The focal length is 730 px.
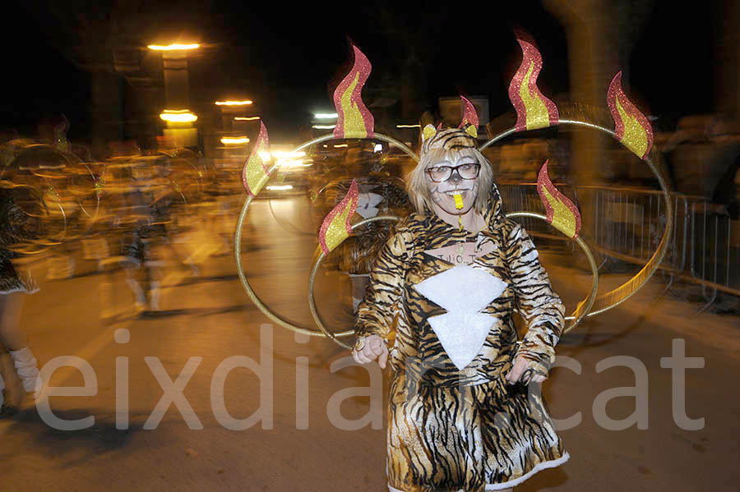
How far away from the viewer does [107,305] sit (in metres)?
8.88

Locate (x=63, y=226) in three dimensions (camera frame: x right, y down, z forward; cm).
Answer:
(-627, -40, 1497)

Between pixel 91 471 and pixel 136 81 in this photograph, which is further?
pixel 136 81

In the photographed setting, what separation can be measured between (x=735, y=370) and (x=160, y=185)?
6508mm

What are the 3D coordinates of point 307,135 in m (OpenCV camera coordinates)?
(-0.94, -1.69, 11.11)

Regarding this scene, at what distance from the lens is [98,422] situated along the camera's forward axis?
203 inches

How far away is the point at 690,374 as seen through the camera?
5805mm

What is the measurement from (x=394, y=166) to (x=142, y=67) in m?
13.0

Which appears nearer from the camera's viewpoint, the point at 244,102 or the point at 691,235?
the point at 691,235

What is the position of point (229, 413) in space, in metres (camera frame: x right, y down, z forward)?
(-1.01, 1.21, 5.27)

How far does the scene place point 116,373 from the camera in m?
6.27

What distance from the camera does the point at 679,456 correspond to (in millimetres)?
4344

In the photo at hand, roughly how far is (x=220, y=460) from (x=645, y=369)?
3.50m

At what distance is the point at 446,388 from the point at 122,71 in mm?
17102

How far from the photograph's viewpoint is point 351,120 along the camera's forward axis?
2953 millimetres

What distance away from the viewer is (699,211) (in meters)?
7.76

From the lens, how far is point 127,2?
20781mm

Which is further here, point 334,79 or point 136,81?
point 136,81

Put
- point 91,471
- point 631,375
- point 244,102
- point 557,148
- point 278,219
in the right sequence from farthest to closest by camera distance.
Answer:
1. point 244,102
2. point 278,219
3. point 557,148
4. point 631,375
5. point 91,471

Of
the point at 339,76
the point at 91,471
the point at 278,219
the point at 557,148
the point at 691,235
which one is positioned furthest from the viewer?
the point at 278,219

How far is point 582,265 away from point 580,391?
5314 millimetres

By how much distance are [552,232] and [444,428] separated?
1080 centimetres

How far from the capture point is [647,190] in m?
9.07
